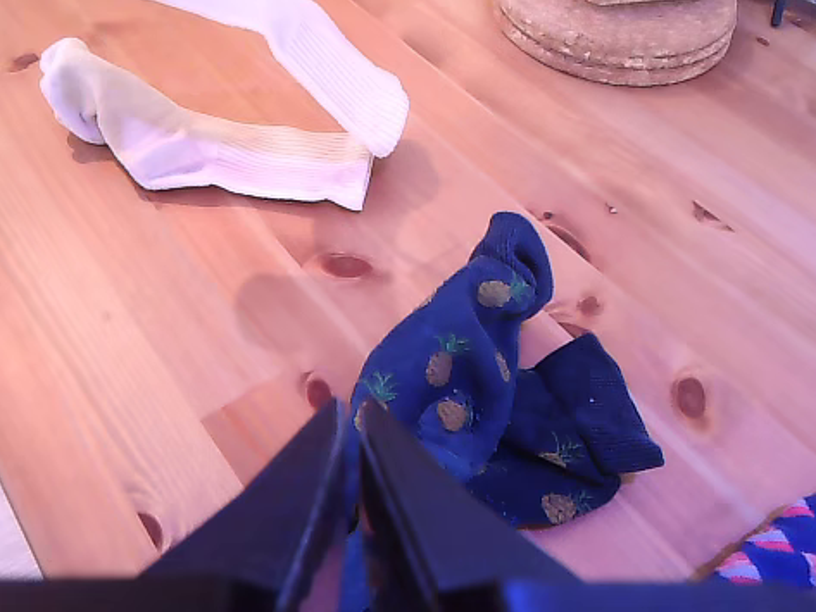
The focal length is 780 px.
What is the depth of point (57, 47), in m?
0.446
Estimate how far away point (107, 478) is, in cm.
34.9
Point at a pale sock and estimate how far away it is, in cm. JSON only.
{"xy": [173, 147], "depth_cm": 46.4}
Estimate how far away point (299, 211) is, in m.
0.464
